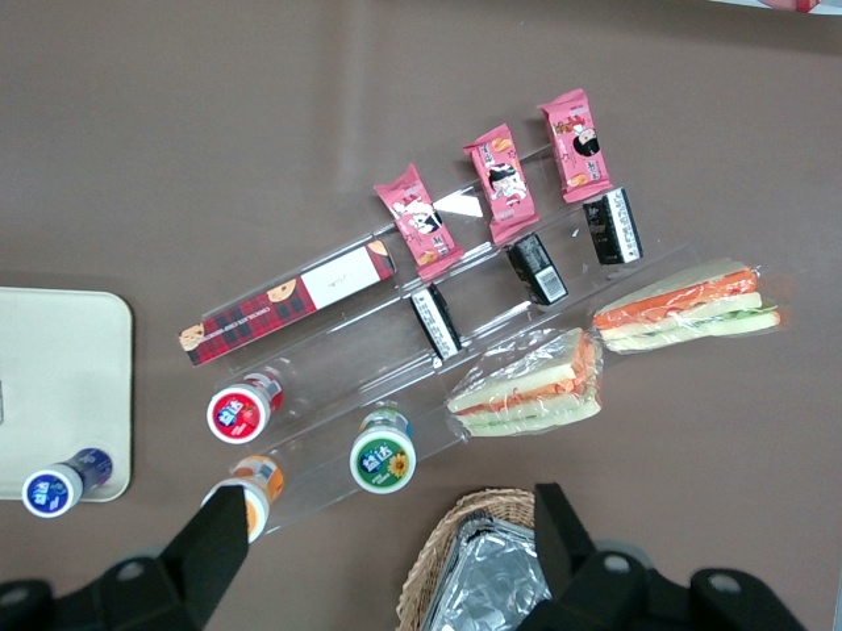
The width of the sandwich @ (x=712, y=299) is 0.064 m.
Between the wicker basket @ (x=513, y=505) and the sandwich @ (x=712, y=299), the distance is 0.344 m.
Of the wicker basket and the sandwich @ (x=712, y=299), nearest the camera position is the sandwich.
